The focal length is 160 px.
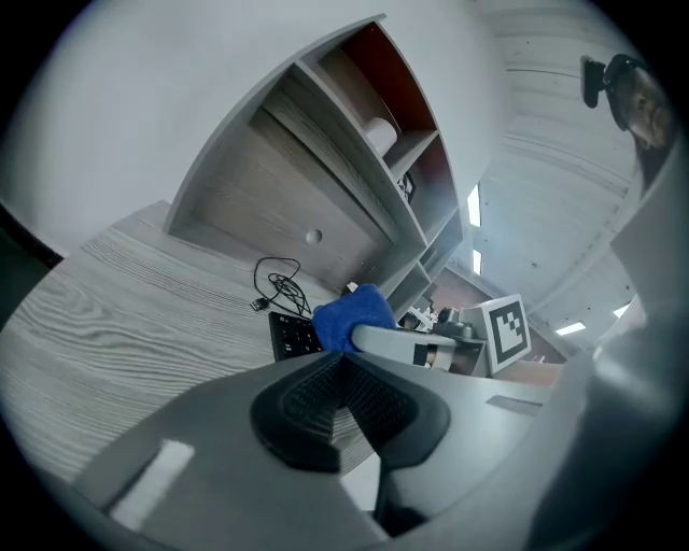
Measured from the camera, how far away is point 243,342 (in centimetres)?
15.9

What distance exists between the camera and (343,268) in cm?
60.2

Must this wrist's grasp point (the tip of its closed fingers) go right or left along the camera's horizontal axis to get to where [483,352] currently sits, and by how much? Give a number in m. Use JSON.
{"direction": "right", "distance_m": 0.120}

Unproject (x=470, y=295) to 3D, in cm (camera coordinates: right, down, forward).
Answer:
(401.7, 69.8, 433.1)

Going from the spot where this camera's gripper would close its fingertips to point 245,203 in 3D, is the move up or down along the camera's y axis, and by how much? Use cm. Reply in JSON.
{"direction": "up", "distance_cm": 21.8}

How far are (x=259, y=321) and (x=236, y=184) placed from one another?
30.8 centimetres

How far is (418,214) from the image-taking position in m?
0.626

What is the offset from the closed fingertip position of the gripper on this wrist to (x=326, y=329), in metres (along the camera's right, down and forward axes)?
(-0.027, 0.009, 0.062)

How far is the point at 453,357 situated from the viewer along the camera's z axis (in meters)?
0.133

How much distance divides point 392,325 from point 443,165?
20.85 inches

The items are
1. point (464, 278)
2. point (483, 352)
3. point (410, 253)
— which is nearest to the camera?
point (483, 352)

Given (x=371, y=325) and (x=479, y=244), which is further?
(x=479, y=244)

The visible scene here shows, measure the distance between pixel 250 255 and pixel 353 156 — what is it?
1.109 ft

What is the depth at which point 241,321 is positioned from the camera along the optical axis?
0.598 ft

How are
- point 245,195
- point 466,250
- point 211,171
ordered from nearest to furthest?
1. point 211,171
2. point 245,195
3. point 466,250

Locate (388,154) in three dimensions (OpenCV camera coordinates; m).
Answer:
(0.124, -0.334, 0.386)

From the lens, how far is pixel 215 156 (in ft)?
0.715

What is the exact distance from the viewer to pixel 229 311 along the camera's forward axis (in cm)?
18.0

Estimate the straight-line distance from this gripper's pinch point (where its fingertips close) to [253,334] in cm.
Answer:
14.0

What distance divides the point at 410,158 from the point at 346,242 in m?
0.317

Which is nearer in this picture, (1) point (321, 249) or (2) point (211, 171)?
(2) point (211, 171)

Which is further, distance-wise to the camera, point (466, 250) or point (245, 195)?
point (466, 250)

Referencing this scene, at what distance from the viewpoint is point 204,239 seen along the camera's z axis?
9.90 inches

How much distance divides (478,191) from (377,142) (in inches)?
87.62

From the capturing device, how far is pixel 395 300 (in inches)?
32.65

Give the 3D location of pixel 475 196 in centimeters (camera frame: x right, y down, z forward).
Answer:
(175.4, -102.9, 169.2)

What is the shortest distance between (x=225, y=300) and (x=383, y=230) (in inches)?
21.02
